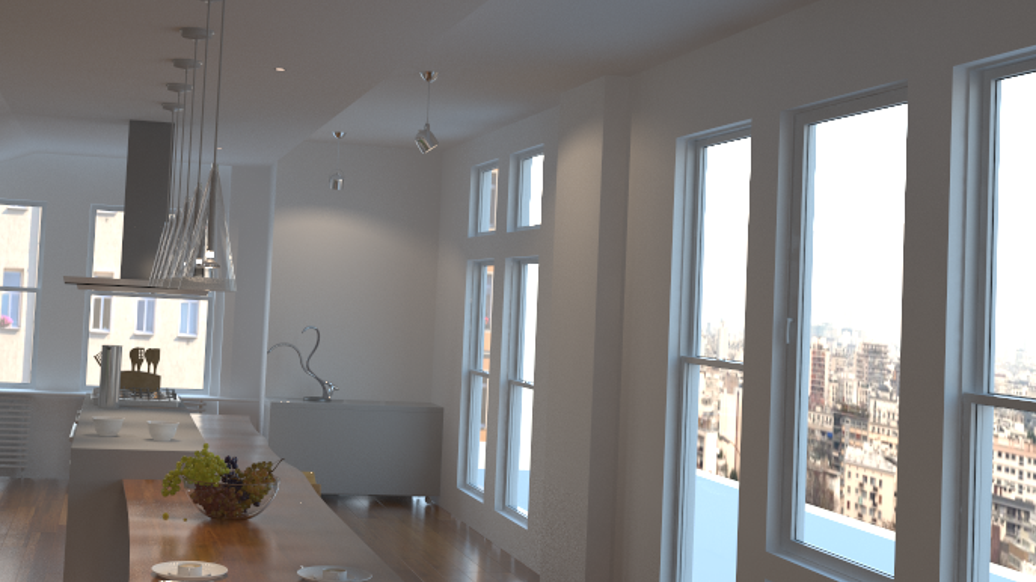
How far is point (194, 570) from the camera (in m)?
3.902
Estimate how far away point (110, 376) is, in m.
7.594
